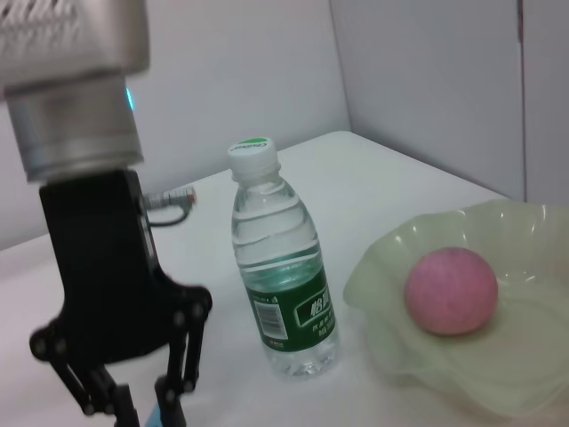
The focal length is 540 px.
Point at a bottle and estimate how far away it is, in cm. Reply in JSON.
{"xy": [280, 285], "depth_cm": 36.5}
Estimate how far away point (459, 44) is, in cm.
57.0
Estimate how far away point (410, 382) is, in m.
0.381
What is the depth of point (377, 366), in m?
0.401
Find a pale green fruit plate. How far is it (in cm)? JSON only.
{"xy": [462, 342], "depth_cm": 40.1}
